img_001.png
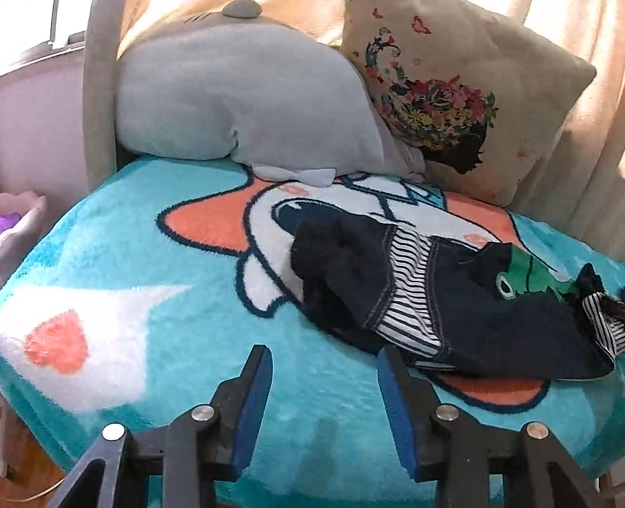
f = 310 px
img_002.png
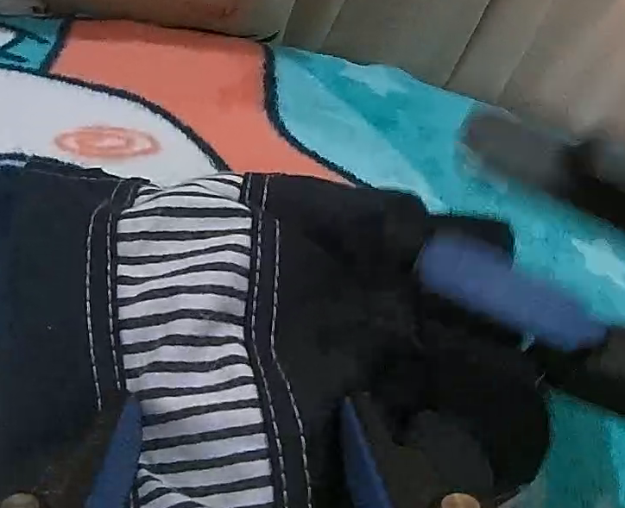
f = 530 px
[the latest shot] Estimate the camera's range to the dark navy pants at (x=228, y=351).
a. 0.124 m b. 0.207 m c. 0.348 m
a.

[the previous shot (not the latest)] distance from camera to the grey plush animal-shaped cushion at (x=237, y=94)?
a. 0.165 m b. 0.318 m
b.

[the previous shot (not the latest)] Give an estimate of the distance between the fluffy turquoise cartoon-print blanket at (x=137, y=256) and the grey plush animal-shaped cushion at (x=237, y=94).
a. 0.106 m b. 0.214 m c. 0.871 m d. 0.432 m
b.

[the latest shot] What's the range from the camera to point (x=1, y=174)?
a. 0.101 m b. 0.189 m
b.

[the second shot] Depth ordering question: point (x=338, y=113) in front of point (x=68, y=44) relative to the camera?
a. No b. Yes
a.

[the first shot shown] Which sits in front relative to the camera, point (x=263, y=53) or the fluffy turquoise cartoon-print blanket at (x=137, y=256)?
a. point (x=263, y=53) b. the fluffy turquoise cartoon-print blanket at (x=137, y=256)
b.

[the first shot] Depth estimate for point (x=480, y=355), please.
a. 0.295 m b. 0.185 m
b.

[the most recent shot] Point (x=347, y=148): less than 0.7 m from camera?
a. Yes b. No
a.

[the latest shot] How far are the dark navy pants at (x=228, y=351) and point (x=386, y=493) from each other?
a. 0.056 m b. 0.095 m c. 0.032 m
a.

